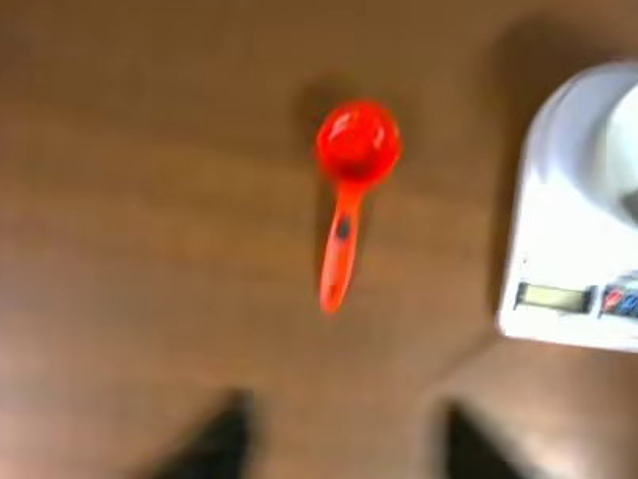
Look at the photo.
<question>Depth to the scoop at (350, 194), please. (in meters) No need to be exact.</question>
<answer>Approx. 0.41 m</answer>
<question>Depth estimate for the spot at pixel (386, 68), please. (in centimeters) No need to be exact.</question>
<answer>Approx. 43 cm</answer>
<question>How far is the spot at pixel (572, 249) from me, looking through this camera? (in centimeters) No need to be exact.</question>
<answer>Approx. 40 cm</answer>
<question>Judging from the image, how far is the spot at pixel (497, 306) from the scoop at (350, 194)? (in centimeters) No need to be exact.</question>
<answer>Approx. 16 cm</answer>
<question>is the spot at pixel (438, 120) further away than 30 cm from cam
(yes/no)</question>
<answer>Yes</answer>
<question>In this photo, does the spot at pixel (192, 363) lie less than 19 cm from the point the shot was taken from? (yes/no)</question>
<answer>No</answer>
